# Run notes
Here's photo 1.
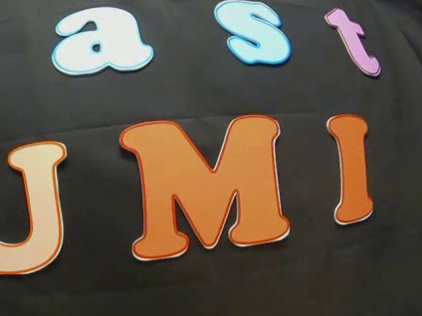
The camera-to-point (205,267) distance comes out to 64.8 centimetres.
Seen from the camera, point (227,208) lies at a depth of 66.9 centimetres.
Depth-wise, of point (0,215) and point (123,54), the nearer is point (0,215).
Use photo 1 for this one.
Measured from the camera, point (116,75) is 70.8 centimetres away.
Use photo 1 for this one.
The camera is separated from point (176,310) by 62.3 centimetres.
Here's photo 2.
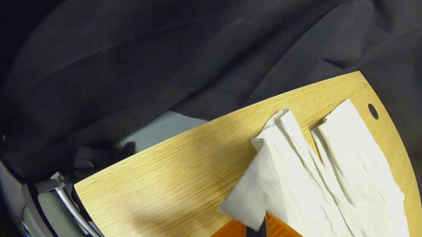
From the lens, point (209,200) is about 16.5 centimetres away.
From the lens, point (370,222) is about 16.8 centimetres away.
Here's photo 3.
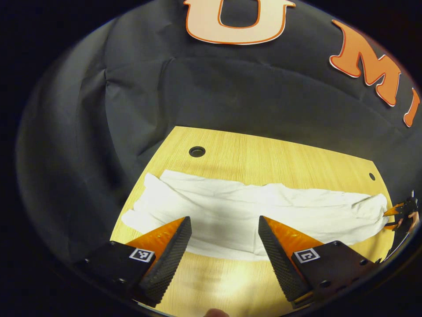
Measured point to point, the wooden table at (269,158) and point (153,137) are 43.8 centimetres apart.
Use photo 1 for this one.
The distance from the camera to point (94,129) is 64.9 centimetres.
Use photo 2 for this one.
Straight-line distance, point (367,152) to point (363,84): 29.4 centimetres.
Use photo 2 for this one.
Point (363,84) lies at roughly 38.9 centimetres from the camera.
